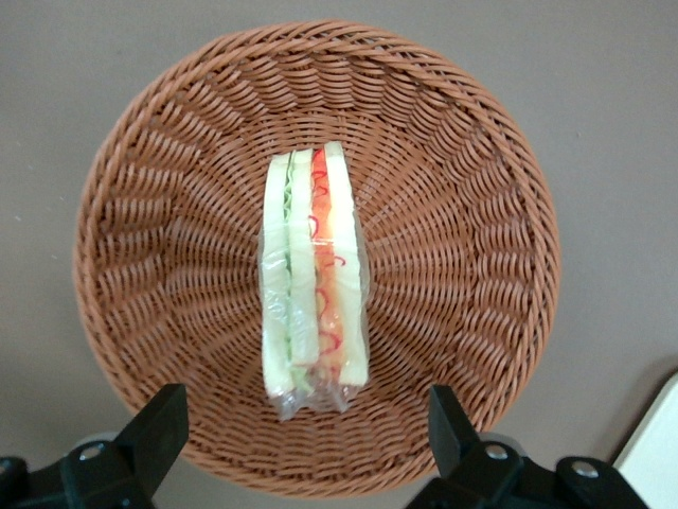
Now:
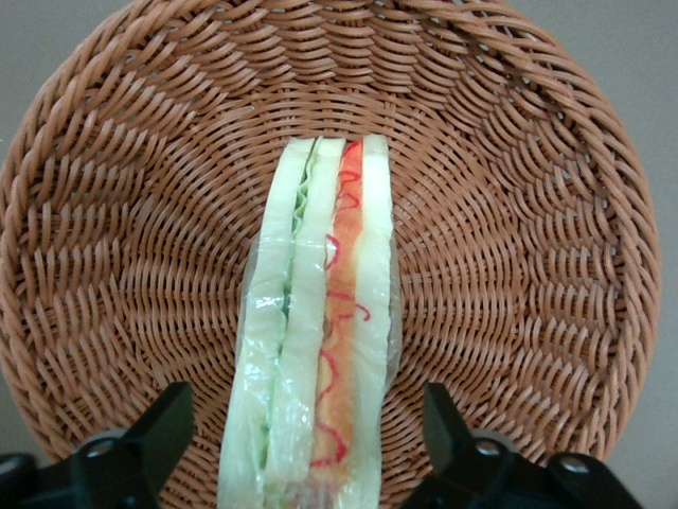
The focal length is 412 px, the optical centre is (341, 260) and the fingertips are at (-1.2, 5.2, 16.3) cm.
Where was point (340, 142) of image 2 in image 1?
[309, 152]
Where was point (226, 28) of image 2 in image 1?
[214, 88]
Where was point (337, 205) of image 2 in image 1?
[313, 195]
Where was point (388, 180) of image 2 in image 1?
[346, 172]
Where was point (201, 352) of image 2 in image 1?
[235, 329]
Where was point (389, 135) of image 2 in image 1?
[344, 139]
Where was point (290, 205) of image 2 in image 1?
[280, 201]
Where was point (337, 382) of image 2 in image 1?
[329, 305]
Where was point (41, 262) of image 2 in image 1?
[111, 277]
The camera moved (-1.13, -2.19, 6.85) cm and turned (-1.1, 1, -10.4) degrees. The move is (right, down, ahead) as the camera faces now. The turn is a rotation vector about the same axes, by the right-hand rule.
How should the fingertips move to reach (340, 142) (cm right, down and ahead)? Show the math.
In image 1: (309, 152)
Lens distortion: small
With the camera's turn undone = (309, 152) rotated by (1.1, -1, 10.4) degrees = (322, 139)
Shift in x = 322 − 340 = -18 px
Pixels from centre = 322 − 341 = -19 px
Depth = (focal length × move right − pixels from centre × move ahead) / shift = (412 × (-1.13) − (-19) × 6.85) / (-18) = (-465.56 − (-130.15)) / (-18) = -335.41 / (-18) = 18.6 cm
Right of the camera = (x − centre x) × depth / focal length = (340 − 341) × 18.6 / 412 = 0.0 cm
Down from the camera = (y − centre y) × depth / focal length = (142 − 260) × 18.6 / 412 = -5.3 cm
From the fingertips = (right, down, depth) − fingertips = (0.0, -5.3, 18.6) − (-1.2, 5.2, 16.3) = (1.2, -10.5, 2.3) cm
Between the fingers? no
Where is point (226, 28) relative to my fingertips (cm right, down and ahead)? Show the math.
In image 1: (214, 88)
Lens distortion: small
With the camera's turn undone = (214, 88) rotated by (1.1, -1, 10.4) degrees = (239, 57)
Shift in y = 57 − 28 = 29 px
Pixels from centre = 57 − 260 = -203 px
Depth = (focal length × move down − pixels from centre × move ahead) / shift = (412 × (-2.19) − (-203) × 6.85) / 29 = (-902.28 − (-1390.55)) / 29 = 488.27 / 29 = 16.8 cm
Right of the camera = (x − centre x) × depth / focal length = (226 − 341) × 16.8 / 412 = -4.7 cm
Down from the camera = (y − centre y) × depth / focal length = (28 − 260) × 16.8 / 412 = -9.5 cm
From the fingertips = (right, down, depth) − fingertips = (-4.7, -9.5, 16.8) − (-1.2, 5.2, 16.3) = (-3.5, -14.7, 0.5) cm
Between the fingers? no
